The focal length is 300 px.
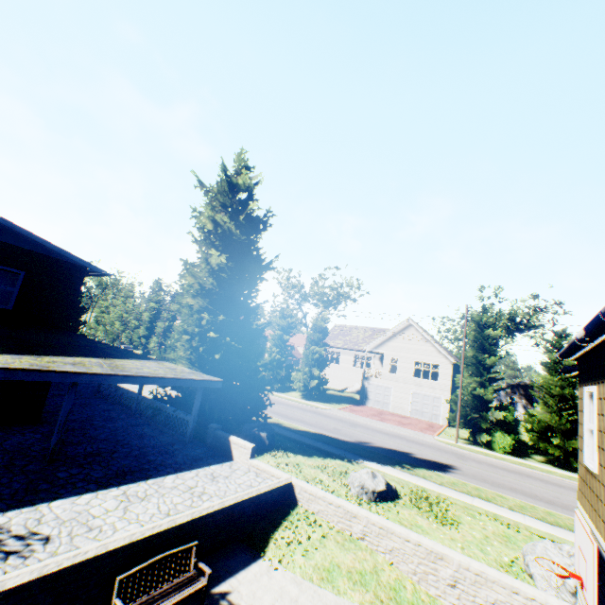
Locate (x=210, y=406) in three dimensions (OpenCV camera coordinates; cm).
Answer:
(-472, 530, 1548)

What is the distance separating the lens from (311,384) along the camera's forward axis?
35656mm

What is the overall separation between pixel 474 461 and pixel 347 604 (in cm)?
1679

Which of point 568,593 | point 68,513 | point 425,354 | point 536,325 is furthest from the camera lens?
point 536,325

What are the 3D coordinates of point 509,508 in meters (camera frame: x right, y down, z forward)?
(8.65, 8.58, 12.62)

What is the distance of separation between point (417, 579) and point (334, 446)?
361 inches

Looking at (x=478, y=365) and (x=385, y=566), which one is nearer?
(x=385, y=566)

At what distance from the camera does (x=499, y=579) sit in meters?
7.32

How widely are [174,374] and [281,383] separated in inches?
1111

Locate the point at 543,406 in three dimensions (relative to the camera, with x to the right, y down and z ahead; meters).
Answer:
(19.66, 8.54, 24.72)

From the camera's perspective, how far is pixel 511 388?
52.7 m

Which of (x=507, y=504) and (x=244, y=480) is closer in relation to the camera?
(x=244, y=480)

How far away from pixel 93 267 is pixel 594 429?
17.7m

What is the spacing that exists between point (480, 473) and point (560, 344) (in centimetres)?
1413

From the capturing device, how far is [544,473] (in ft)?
66.1

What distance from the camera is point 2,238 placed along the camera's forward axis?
11805 millimetres

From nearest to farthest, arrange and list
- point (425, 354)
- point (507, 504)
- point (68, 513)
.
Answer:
point (68, 513) → point (507, 504) → point (425, 354)

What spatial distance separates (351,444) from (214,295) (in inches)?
475

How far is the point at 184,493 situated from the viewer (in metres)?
9.20

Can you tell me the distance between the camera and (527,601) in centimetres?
699

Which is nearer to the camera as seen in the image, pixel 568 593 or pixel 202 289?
pixel 568 593

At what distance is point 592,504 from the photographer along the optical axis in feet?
19.2

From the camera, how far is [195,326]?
16.0 m
